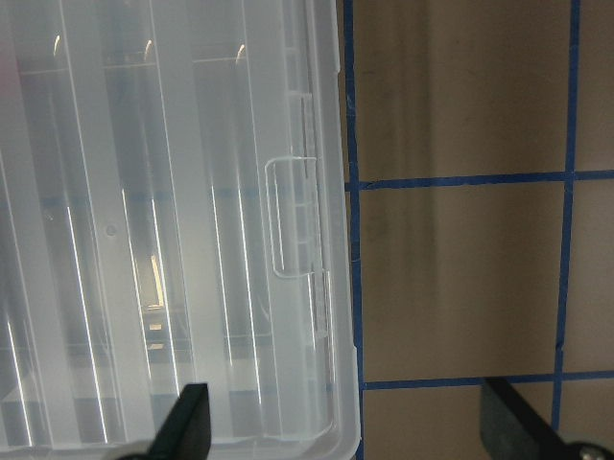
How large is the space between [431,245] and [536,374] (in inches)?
8.09

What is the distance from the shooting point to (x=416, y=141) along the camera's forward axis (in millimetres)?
482

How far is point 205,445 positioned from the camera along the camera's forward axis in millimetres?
141

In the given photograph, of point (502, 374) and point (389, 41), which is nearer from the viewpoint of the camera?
point (389, 41)

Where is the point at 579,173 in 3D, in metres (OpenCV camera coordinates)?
(0.297, -0.062, 0.488)

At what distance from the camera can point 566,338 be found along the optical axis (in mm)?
521

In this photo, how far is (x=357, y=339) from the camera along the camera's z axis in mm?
521

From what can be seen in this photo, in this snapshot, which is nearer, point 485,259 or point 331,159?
point 331,159

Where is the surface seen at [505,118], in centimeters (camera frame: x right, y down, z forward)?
(21.0, -12.0, 47.8)

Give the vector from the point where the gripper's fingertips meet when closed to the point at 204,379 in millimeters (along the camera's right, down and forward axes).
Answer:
(-112, 87, 271)

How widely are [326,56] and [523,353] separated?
1.371 ft

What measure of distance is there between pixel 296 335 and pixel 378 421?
221mm

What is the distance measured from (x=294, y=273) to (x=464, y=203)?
22.7cm

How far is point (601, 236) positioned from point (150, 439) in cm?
52.7

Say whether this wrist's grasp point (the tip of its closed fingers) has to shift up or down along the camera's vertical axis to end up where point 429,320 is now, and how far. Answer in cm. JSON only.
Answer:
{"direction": "down", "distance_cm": 4.7}

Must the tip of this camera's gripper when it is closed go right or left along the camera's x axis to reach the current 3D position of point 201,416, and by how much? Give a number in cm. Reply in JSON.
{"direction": "left", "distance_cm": 4.5}

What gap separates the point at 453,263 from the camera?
505mm

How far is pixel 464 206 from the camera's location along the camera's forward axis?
49.4 centimetres

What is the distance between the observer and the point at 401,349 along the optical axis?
0.524 metres

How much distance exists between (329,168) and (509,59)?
283 millimetres

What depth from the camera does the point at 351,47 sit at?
46.5 cm

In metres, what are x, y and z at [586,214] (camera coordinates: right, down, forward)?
(0.309, -0.018, 0.495)

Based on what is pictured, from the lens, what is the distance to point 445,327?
1.703ft

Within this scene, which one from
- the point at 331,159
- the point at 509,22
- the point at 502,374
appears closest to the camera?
the point at 331,159

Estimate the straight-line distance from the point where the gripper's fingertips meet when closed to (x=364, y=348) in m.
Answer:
0.376

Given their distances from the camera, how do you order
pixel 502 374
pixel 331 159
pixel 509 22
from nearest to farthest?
pixel 331 159 → pixel 509 22 → pixel 502 374
